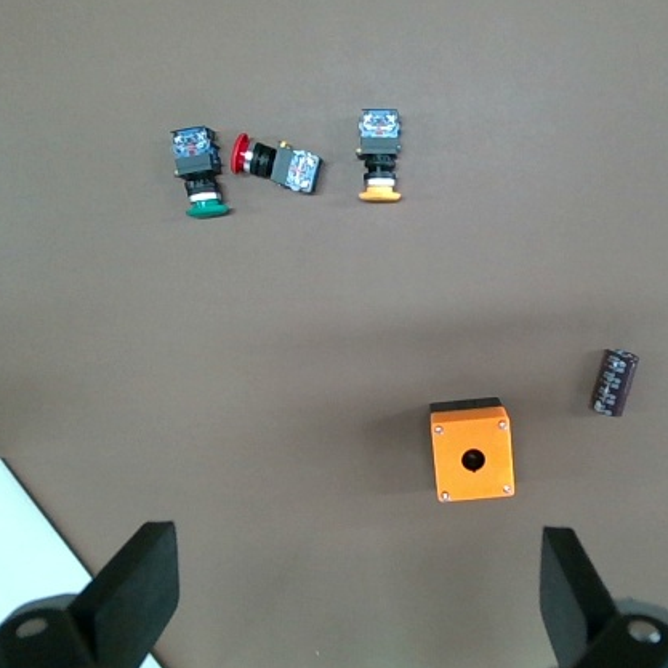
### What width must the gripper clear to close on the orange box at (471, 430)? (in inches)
2.8

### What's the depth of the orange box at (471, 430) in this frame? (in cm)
57.0

